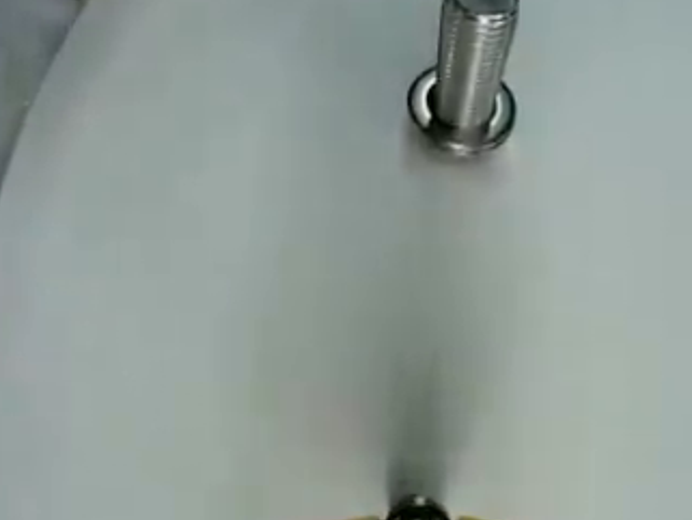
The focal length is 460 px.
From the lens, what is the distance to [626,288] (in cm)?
13.5

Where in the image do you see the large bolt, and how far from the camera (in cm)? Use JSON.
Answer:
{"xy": [466, 57], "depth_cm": 11.1}

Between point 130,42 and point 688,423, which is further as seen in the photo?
point 130,42

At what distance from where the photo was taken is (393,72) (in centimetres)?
17.0

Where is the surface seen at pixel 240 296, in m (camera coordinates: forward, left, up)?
(0.152, 0.036, -0.012)

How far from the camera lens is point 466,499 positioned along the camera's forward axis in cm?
12.3

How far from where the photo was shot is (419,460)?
0.129 metres

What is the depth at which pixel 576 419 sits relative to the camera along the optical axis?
0.125 metres

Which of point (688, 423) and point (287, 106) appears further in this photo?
point (287, 106)

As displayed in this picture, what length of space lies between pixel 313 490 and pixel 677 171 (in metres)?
0.179

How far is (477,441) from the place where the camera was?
0.128 metres

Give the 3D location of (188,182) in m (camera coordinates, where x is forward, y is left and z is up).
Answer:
(0.169, 0.061, 0.031)

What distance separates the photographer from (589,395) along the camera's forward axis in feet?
0.416

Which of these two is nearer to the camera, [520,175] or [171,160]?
[520,175]

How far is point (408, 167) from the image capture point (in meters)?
0.157

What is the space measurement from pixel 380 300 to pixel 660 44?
181mm

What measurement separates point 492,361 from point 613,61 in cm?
14.1

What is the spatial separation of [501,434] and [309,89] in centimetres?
14.4
